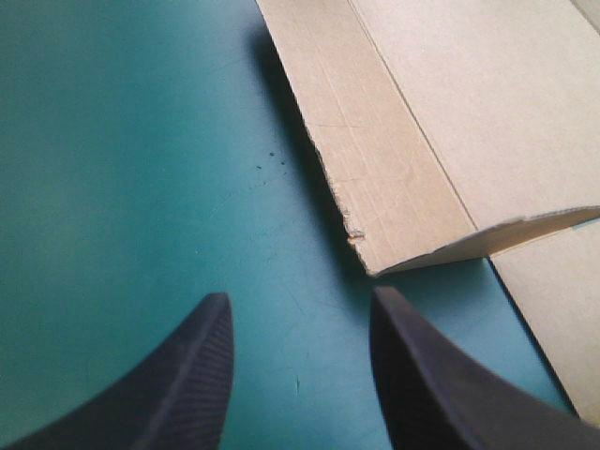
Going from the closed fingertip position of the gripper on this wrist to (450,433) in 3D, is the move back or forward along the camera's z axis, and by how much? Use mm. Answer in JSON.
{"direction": "back", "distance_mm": 57}

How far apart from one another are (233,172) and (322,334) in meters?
0.118

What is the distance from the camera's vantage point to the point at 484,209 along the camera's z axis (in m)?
0.300

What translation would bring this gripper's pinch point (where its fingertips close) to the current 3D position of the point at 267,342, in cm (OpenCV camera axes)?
(-1.7, 4.8, 14.1)

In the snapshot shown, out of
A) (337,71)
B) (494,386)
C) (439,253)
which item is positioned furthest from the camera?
(337,71)

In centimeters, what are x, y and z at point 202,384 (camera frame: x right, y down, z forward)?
(-1.8, 3.5, 8.9)

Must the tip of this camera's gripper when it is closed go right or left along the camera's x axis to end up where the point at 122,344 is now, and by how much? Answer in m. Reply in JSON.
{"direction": "left", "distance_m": 0.098}

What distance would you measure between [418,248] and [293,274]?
0.078 m

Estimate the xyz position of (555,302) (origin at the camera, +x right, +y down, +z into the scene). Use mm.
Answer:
(152, 59, 275)

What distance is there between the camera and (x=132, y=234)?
287 mm

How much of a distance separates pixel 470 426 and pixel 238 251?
23.0cm

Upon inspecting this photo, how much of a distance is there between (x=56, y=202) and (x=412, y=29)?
287mm

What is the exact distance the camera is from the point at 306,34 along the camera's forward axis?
14.08 inches

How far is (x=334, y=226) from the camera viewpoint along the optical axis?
294 mm

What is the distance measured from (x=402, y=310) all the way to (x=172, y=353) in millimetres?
49

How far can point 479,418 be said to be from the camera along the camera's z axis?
0.209 ft

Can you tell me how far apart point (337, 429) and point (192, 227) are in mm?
142

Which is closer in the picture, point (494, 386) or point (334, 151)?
point (494, 386)

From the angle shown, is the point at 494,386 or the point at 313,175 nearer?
the point at 494,386

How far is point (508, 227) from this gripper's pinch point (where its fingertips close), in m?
0.127

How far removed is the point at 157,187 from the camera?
0.988ft

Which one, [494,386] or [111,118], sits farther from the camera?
[111,118]

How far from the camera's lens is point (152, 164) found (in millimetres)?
308

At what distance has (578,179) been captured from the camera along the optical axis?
0.311 metres

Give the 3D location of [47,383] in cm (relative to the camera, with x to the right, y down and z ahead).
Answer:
(-13.2, 9.7, 24.9)

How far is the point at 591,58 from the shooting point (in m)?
0.359

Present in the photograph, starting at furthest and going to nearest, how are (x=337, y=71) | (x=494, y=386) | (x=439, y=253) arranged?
(x=337, y=71) → (x=439, y=253) → (x=494, y=386)
